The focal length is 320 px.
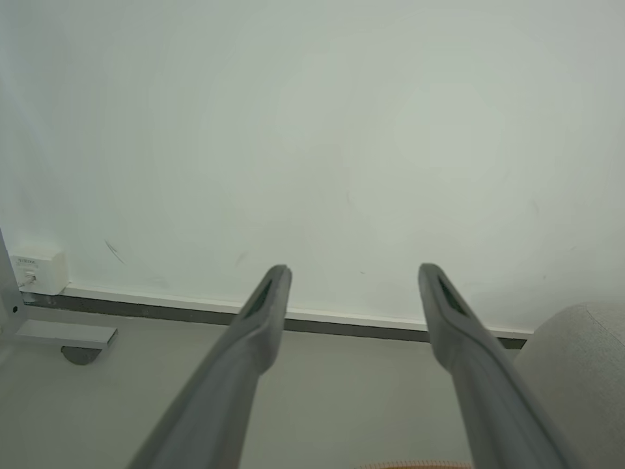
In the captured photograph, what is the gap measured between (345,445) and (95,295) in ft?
2.066

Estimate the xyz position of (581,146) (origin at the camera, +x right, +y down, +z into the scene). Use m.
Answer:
(0.564, -0.188, 0.605)

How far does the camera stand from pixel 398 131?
0.603 m

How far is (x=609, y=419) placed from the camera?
1.299ft

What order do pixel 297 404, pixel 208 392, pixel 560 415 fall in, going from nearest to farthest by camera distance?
pixel 208 392, pixel 560 415, pixel 297 404

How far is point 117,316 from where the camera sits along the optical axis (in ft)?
2.553

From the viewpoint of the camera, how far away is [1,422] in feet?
1.747

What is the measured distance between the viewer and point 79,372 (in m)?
0.638

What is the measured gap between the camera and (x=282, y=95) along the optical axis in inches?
22.79

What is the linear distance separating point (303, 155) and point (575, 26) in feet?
1.781

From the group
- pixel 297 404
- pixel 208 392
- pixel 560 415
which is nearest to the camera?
pixel 208 392

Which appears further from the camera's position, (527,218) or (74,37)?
(527,218)

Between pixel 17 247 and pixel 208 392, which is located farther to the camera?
pixel 17 247

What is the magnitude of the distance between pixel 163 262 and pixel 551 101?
0.866 m

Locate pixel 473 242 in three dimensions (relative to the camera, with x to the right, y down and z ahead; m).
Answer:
(0.377, 0.018, 0.707)

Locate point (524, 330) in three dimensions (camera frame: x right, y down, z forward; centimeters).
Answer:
(60.0, 27.2, 82.4)

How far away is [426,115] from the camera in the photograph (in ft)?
1.933

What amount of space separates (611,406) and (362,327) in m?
0.519

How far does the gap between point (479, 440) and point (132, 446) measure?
2.075ft

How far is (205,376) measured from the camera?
0.069 m

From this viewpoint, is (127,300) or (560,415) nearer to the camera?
(560,415)

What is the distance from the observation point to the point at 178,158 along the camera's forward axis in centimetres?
63.0

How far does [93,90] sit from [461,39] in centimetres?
64.2
